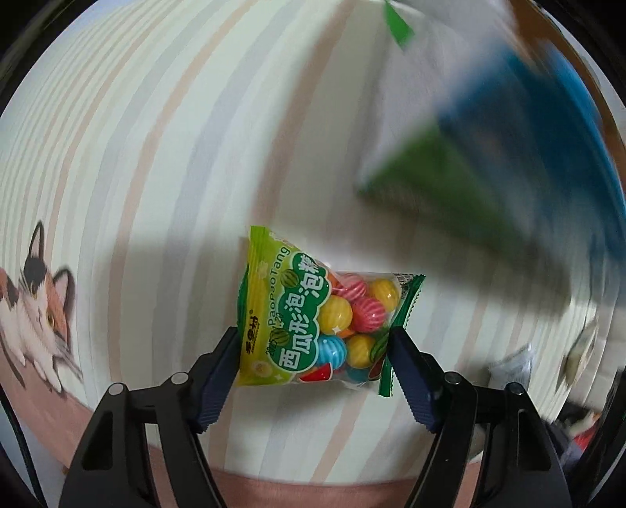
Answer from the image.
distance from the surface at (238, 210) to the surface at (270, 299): 5.3 cm
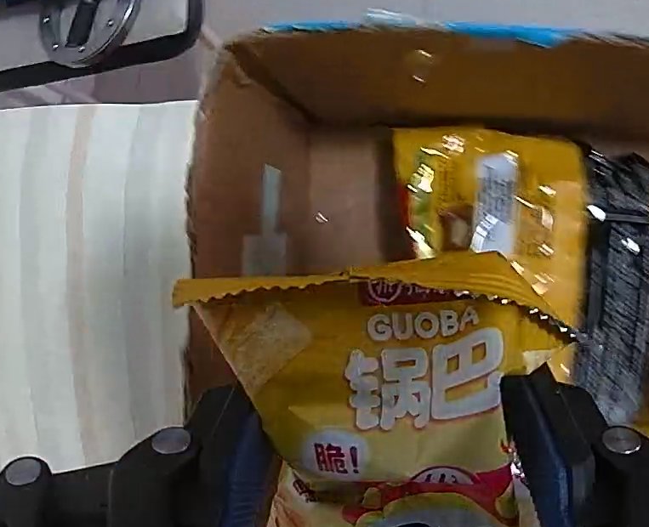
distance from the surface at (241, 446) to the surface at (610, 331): 14.5 cm
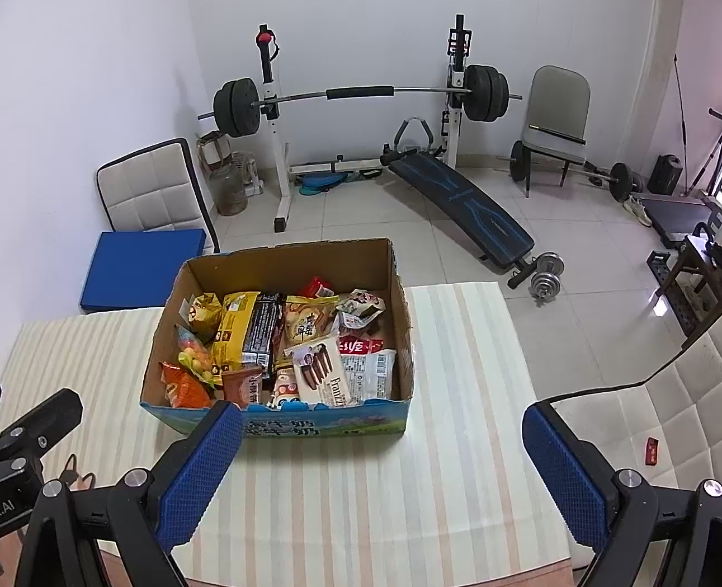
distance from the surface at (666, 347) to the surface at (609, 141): 152.3 cm
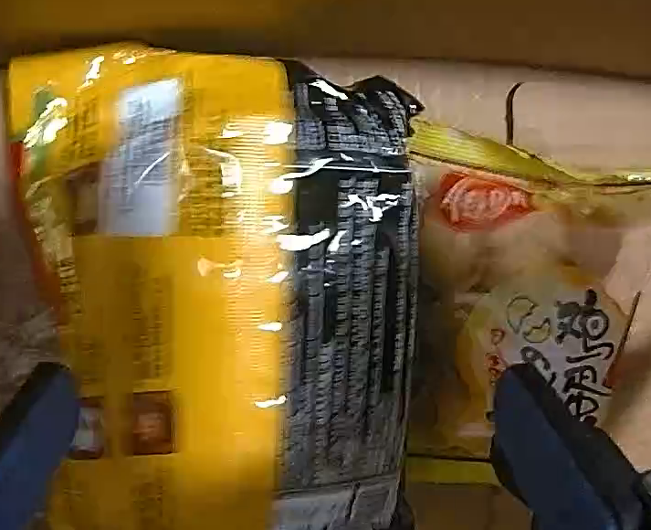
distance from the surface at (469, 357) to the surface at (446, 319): 1.4 cm
